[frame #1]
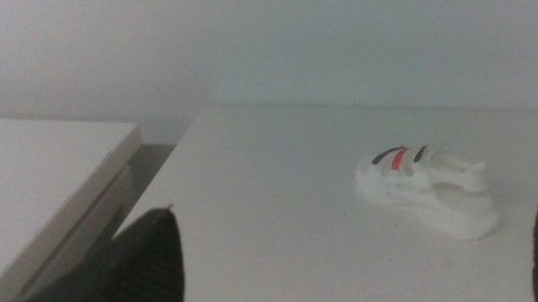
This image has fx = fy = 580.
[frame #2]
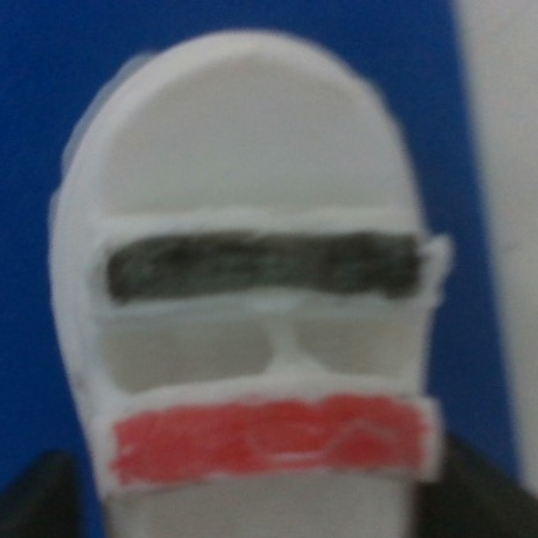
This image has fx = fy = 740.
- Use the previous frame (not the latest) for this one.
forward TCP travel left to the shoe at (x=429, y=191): 31.4 centimetres
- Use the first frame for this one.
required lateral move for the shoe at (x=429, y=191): right
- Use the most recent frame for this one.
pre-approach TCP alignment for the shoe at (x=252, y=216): 0.3 centimetres to the left, 4.5 centimetres up
